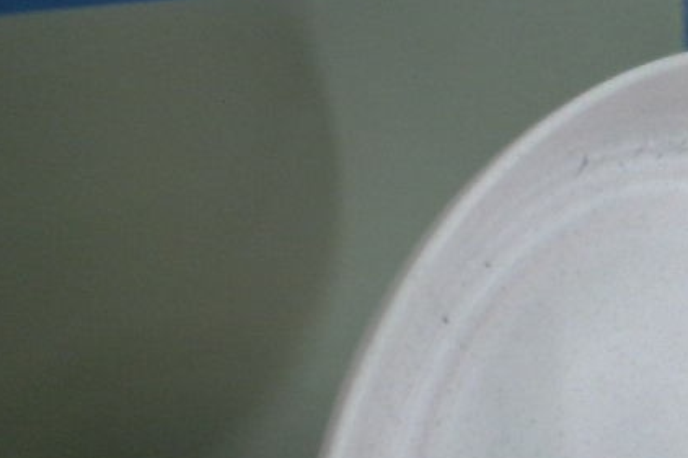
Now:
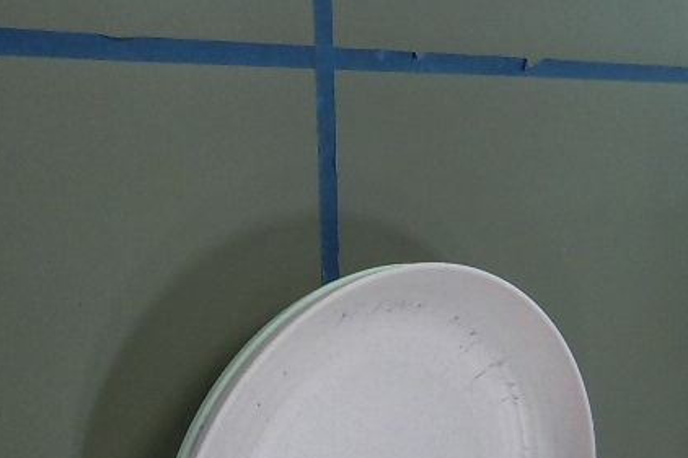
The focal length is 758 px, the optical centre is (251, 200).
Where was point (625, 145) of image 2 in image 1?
out of view
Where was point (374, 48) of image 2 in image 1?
out of view
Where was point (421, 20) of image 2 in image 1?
out of view
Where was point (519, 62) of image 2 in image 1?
out of view
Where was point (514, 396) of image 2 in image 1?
out of view
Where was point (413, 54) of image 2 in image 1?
out of view
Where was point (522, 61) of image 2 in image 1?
out of view
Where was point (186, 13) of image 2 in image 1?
out of view
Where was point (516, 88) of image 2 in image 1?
out of view
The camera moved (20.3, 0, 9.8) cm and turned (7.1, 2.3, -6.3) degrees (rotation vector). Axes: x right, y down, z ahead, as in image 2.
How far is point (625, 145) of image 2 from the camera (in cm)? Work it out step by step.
In image 1: out of view, so can't triangulate
Depth by eye ≈ 43.8 cm
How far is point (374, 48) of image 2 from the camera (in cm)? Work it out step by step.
In image 1: out of view, so can't triangulate
Depth by eye ≈ 35.3 cm
